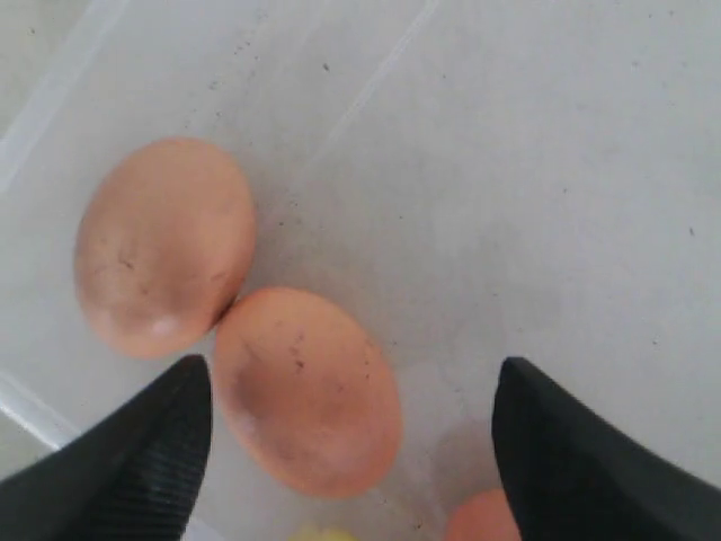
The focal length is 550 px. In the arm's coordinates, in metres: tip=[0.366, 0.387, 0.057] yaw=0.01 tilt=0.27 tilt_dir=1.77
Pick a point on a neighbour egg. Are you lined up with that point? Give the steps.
Neighbour egg: at (163, 242)
Where the gripper would land: (358, 379)
Gap right in the image ≈ -0.047 m
Gap up in the image ≈ 0.031 m
Image right, in the arm's axes = (cos(yaw), sin(yaw)) = (cos(0.01), sin(0.01)) = (1.000, 0.010)
Image up, in the arm's axes = (-sin(yaw), cos(yaw)) = (-0.010, 1.000)
Move = gap right × image right + gap up × image up = -0.047 × (1.000, 0.010) + 0.031 × (-0.010, 1.000) = (-0.047, 0.031) m
Goal = tip + move = (0.366, 0.387) + (-0.047, 0.031) = (0.319, 0.418) m
Distance to move = √((-0.047)² + 0.031²) = 0.056 m
Lined up (within 0.02 m)? 0.056 ≥ 0.02, so no
